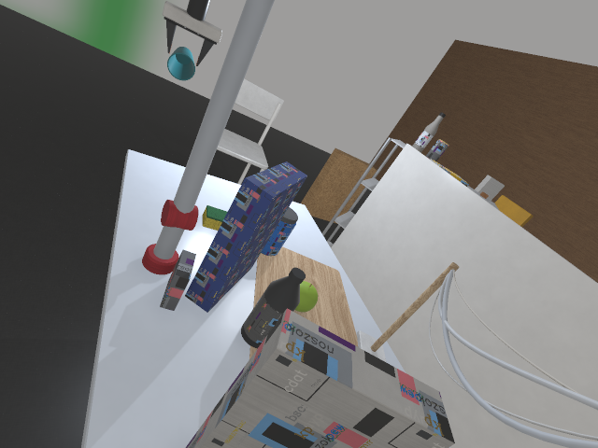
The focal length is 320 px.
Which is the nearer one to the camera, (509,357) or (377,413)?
(377,413)

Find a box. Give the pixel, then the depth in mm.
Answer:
(178, 280), 580 mm

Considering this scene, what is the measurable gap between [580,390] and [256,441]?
868 mm

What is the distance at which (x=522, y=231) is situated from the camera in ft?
3.11

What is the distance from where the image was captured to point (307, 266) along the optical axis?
100.1 centimetres

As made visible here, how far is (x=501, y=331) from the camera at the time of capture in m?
0.94

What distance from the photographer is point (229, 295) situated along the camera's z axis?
2.391 ft

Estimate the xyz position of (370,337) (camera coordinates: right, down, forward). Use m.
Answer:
(0.190, 0.303, 0.850)

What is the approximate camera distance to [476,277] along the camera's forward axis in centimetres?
102.5

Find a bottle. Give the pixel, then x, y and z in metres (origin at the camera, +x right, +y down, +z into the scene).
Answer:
(272, 307), at (-0.050, 0.157, 0.600)

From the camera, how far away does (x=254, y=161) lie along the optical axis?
2.19m

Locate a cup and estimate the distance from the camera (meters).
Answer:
(181, 63), 0.924 meters

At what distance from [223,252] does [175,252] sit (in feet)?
0.54

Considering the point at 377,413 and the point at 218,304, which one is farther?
the point at 218,304

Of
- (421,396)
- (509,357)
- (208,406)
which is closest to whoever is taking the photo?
(421,396)

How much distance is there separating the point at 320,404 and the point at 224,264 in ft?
1.19

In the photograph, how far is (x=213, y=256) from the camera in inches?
23.90

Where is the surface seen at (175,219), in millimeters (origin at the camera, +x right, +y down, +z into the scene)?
(-236, -8, 609)

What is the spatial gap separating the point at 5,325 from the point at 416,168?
62.95 inches

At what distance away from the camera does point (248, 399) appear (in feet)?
0.99
